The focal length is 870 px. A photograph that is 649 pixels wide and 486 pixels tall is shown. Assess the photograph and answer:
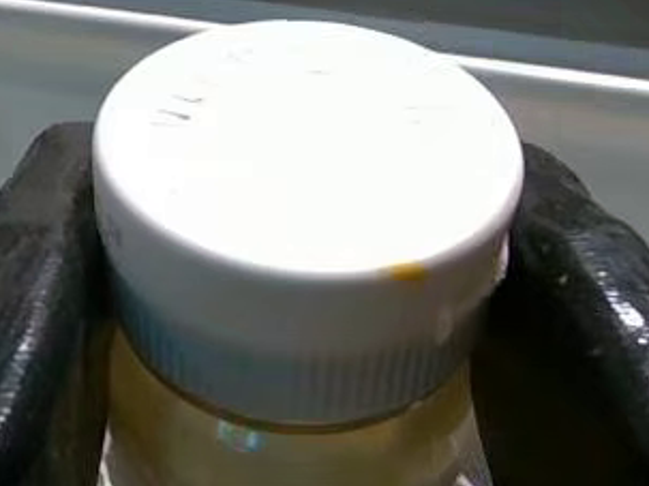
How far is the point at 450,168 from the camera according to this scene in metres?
0.07

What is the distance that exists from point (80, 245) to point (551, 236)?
39 mm

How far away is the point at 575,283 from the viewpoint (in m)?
0.07

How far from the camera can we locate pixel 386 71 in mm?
82

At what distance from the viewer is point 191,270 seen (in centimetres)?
6.4

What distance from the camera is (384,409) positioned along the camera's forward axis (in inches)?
2.88

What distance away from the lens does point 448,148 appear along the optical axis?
0.07 metres

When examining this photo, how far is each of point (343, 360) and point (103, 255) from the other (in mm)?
22

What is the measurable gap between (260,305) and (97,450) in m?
0.02

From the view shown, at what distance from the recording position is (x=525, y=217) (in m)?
0.08

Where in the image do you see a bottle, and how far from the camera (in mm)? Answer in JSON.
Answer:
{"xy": [292, 335], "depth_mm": 65}

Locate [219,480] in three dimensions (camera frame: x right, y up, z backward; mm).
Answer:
(-10, -21, -78)

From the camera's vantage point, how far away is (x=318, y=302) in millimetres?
63

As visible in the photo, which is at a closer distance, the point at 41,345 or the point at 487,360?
the point at 41,345

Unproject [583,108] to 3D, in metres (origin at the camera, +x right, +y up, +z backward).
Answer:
(0.060, 0.032, -0.207)

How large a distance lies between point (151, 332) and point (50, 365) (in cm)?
1.2
